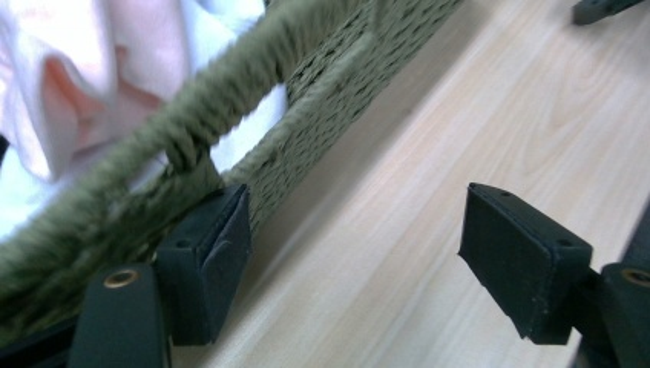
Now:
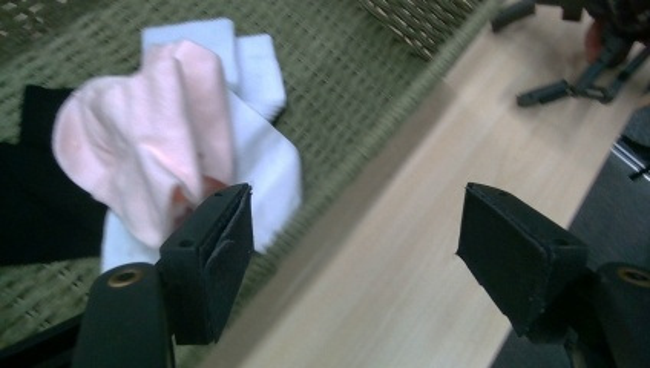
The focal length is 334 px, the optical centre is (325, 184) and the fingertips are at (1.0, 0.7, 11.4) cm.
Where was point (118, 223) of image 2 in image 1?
[15, 156]
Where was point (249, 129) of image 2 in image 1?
[212, 45]
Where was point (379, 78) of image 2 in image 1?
out of view
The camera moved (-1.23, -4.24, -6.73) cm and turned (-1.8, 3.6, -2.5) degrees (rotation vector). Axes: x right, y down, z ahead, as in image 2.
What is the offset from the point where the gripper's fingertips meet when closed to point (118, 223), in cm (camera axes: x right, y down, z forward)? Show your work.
Match in image 1: (15, 156)
Lens distortion: small
Corrected for the turn = (15, 156) rotated by (1.8, -3.6, 2.5) degrees = (-26, 128)
Shift in x = -26 − 118 = -144 px
Pixels from centre = -26 − 325 = -351 px
Depth = (focal length × move right − pixels from centre × move ahead) ÷ shift = (334 × (-1.23) − (-351) × (-6.73)) ÷ (-144) = (-410.82 − 2362.23) ÷ (-144) = -2773.05 ÷ (-144) = 19.3 cm
Right of the camera = (x − centre x) × depth ÷ focal length = (118 − 325) × 19.3 ÷ 334 = -12.0 cm
Down from the camera = (y − centre y) × depth ÷ focal length = (223 − 184) × 19.3 ÷ 334 = 2.3 cm
From the fingertips = (right, down, depth) − fingertips = (-12.0, 2.3, 19.3) − (1.0, 0.7, 11.4) = (-13.0, 1.6, 7.9) cm
Between the fingers? no
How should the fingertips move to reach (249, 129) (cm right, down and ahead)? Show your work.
Match in image 1: (212, 45)
Lens distortion: small
Corrected for the turn = (212, 45) rotated by (1.8, -3.6, 2.5) degrees = (193, 24)
Shift in y = 24 − 129 = -105 px
Pixels from centre = 24 − 184 = -160 px
Depth = (focal length × move down − pixels from centre × move ahead) ÷ shift = (334 × (-4.24) − (-160) × (-6.73)) ÷ (-105) = (-1416.16 − 1076.8) ÷ (-105) = -2492.96 ÷ (-105) = 23.7 cm
Right of the camera = (x − centre x) × depth ÷ focal length = (249 − 325) × 23.7 ÷ 334 = -5.4 cm
Down from the camera = (y − centre y) × depth ÷ focal length = (129 − 184) × 23.7 ÷ 334 = -3.9 cm
From the fingertips = (right, down, depth) − fingertips = (-5.4, -3.9, 23.7) − (1.0, 0.7, 11.4) = (-6.4, -4.6, 12.3) cm
Between the fingers? no
